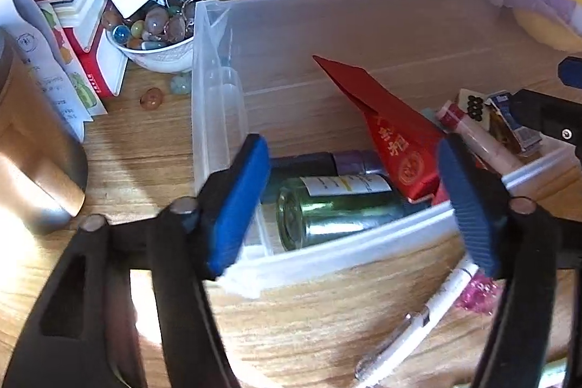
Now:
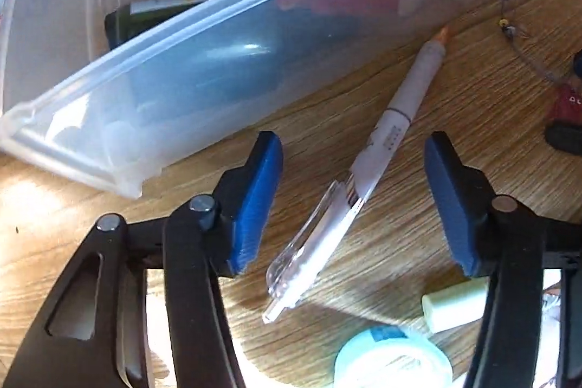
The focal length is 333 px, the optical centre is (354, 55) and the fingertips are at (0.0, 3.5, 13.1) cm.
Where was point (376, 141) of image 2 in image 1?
[447, 289]
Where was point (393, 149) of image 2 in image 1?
[457, 294]
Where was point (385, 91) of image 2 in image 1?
[457, 252]
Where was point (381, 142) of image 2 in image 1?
[450, 289]
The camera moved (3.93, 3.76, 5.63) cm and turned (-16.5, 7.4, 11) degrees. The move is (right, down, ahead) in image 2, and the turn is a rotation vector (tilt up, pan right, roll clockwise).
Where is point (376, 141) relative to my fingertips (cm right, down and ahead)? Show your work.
In image 1: (447, 289)
Lens distortion: too large to triangulate
Estimated depth: about 11.9 cm
Right of the camera = (x - centre x) * depth / focal length = (376 - 354) * 11.9 / 333 = 0.8 cm
Down from the camera = (y - centre y) * depth / focal length = (141 - 55) * 11.9 / 333 = 3.1 cm
From the fingertips = (right, down, depth) - fingertips = (0.8, 3.1, 11.9) - (0.0, 3.5, 13.1) = (0.8, -0.4, -1.2) cm
Between the fingers? yes
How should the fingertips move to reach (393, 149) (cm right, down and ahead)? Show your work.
In image 1: (457, 294)
Lens distortion: too large to triangulate
Estimated depth: about 11.9 cm
Right of the camera = (x - centre x) * depth / focal length = (393 - 354) * 11.9 / 333 = 1.4 cm
Down from the camera = (y - centre y) * depth / focal length = (149 - 55) * 11.9 / 333 = 3.4 cm
From the fingertips = (right, down, depth) - fingertips = (1.4, 3.4, 11.9) - (0.0, 3.5, 13.1) = (1.4, -0.1, -1.2) cm
Between the fingers? yes
